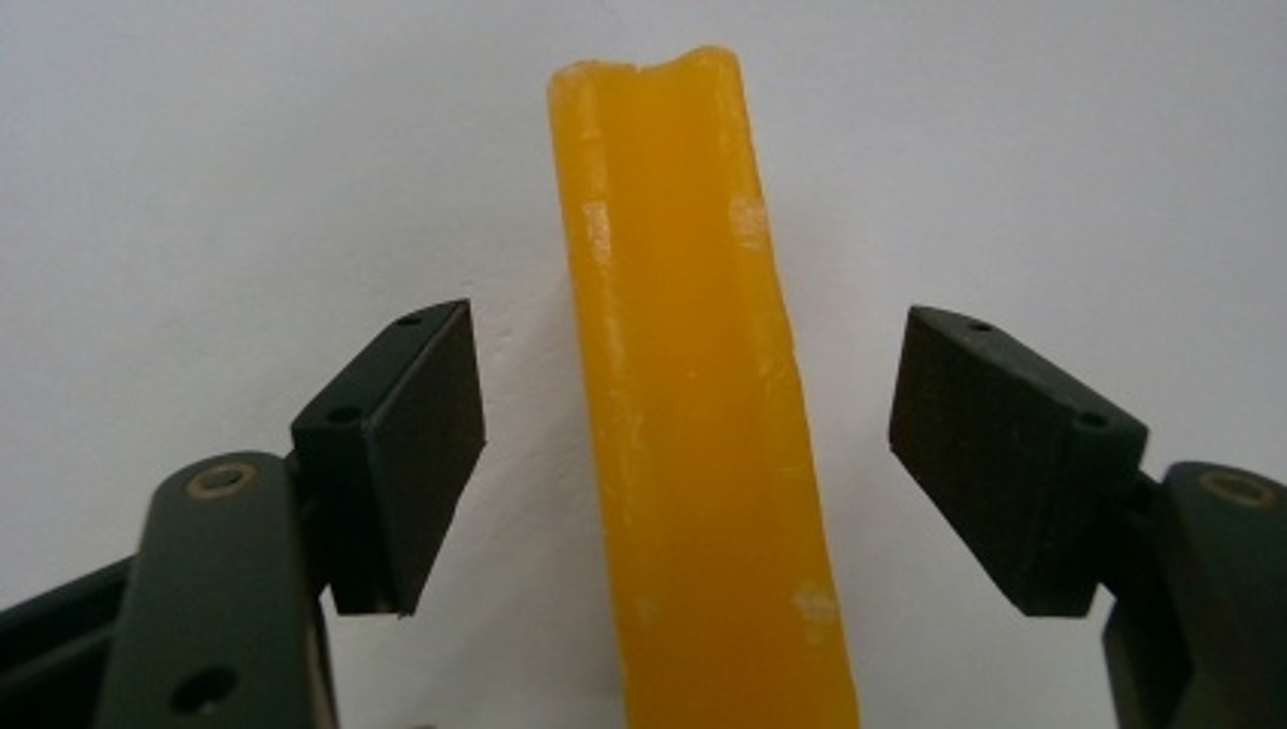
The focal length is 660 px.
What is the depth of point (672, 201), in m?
0.09
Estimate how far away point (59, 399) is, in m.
0.15
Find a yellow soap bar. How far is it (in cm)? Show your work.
Location: (730, 636)
Edges: (591, 411), (799, 384)
Span in pixels = √((799 − 591)² + (411 − 384)²) = 210 px
True span ≈ 2.7 cm
Depth = focal length × true span ÷ span in pixels = 660 × 2.7 ÷ 210 = 8.5 cm
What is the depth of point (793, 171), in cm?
16.5
